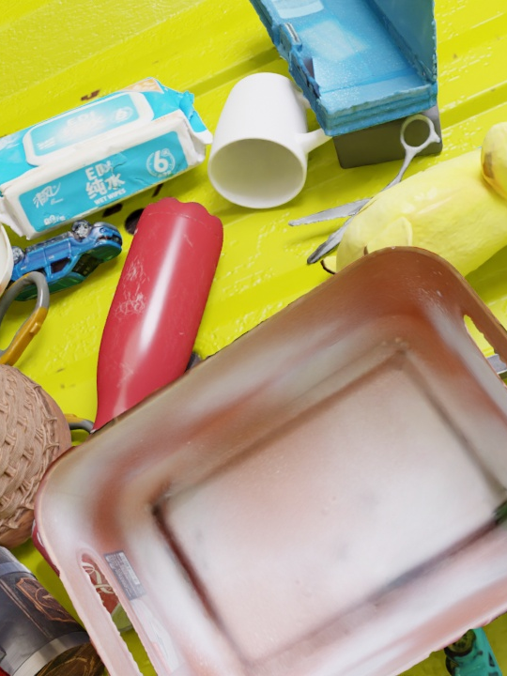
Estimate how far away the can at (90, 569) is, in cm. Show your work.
Endpoints: (31, 532), (131, 623)
True span ≈ 9.6 cm
Span in pixels = √((131 - 31)² + (623 - 532)²) = 135 px
Focal length ≈ 860 px
Depth = focal length × true span / span in pixels = 860 × 9.6 / 135 = 61.2 cm
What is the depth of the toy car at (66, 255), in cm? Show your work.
Endpoints: (10, 279), (121, 235)
True span ≈ 10.6 cm
Span in pixels = √((121 - 10)² + (279 - 235)²) = 119 px
Depth = focal length × true span / span in pixels = 860 × 10.6 / 119 = 76.6 cm
